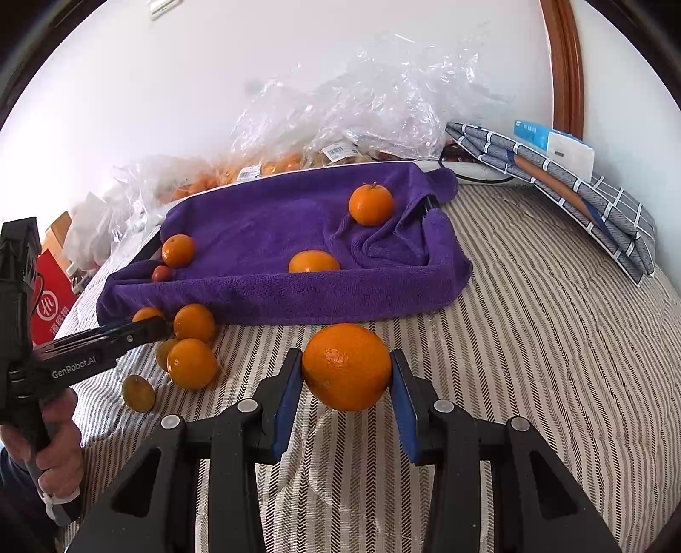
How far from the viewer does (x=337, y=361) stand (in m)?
0.10

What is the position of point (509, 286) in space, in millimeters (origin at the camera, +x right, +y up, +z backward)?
(125, 2, -172)

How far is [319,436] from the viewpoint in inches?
4.73

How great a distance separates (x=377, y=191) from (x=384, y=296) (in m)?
0.12

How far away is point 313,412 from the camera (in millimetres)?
131

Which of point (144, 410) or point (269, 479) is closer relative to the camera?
point (269, 479)

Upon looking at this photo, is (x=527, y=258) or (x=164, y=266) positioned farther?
(x=164, y=266)

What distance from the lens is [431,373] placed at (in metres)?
0.14

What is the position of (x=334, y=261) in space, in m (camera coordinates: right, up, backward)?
(-0.007, 0.019, -0.178)

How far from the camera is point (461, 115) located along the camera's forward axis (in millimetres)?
257

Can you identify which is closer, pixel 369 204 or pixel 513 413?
pixel 513 413

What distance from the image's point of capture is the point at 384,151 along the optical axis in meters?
0.31

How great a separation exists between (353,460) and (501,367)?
0.10 metres

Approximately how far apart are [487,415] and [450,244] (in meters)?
0.11

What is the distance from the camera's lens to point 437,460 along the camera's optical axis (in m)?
0.06

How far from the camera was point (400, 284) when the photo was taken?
14.9 cm

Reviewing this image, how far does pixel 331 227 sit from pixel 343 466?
0.659 feet

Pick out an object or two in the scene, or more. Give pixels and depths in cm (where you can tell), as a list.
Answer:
- red carton (49, 297)
- tray (297, 293): 16.0 cm
- larger orange (347, 365): 10.0 cm
- blue-white box (568, 153)
